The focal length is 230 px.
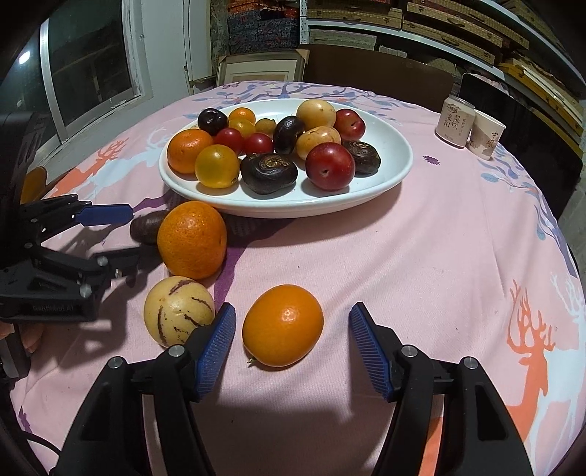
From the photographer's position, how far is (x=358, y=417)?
0.08 m

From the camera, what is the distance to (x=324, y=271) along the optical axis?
0.459 ft

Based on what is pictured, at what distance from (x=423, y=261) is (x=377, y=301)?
0.05 meters

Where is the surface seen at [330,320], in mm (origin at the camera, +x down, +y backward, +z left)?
(39, -120, -20)

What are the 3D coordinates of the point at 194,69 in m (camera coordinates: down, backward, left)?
(-1.216, -1.041, 0.676)

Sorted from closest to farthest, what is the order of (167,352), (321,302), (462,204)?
1. (167,352)
2. (321,302)
3. (462,204)

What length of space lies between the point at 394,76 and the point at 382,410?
53.30 inches

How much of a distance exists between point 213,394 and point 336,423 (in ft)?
0.21

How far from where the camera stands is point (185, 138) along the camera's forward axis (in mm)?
166

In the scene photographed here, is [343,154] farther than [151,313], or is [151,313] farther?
[343,154]

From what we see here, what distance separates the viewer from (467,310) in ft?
0.37

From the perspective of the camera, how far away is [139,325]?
4.47 inches

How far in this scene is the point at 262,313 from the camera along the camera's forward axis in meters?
0.10

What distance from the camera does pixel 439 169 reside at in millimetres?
234

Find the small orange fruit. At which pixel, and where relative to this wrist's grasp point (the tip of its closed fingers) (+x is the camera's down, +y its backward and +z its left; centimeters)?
(283,326), offset (-0.4, 3.8, 0.6)

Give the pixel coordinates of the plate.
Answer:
(388, 176)

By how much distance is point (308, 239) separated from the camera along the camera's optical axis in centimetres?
15.6

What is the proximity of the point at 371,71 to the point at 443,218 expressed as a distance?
1.21m

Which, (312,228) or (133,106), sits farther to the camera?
(133,106)
